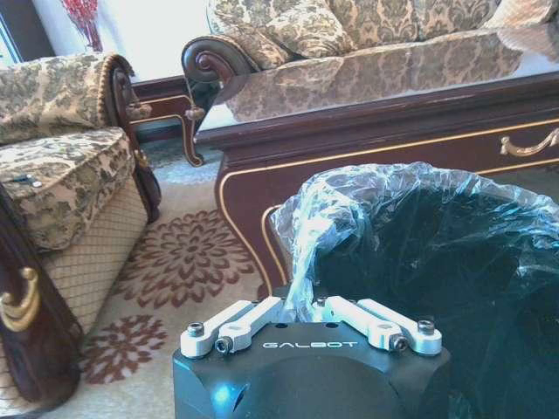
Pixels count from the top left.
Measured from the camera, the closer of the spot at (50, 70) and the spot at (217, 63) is the spot at (50, 70).
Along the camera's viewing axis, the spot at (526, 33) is one hundred eighteen centimetres out.
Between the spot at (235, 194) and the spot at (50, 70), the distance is ninety centimetres.
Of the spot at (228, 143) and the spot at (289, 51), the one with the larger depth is the spot at (289, 51).
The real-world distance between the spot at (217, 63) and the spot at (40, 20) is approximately one hundred fifty centimetres.
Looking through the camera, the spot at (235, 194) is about seventy-two centimetres away.
